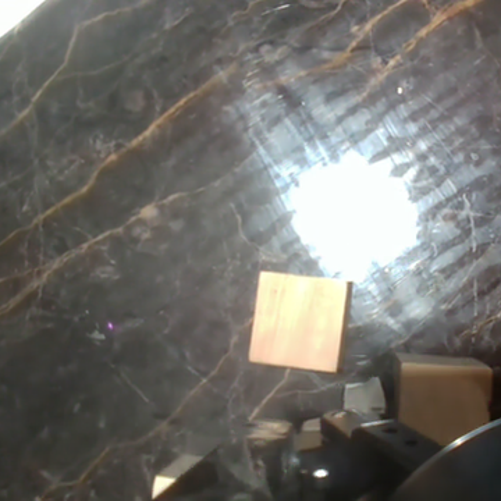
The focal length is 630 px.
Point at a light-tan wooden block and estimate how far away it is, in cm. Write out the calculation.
Pixel: (301, 301)
Edges: (293, 366), (304, 277)
Size in pixels = √((304 - 293)² + (366 - 277)²) = 90 px
Actual size ≈ 2.9 cm
Distance from the camera = focal length × actual size / size in pixels = 630 × 2.9 / 90 = 20.3 cm
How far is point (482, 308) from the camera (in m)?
0.230
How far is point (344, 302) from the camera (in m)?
0.204
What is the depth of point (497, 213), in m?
0.231
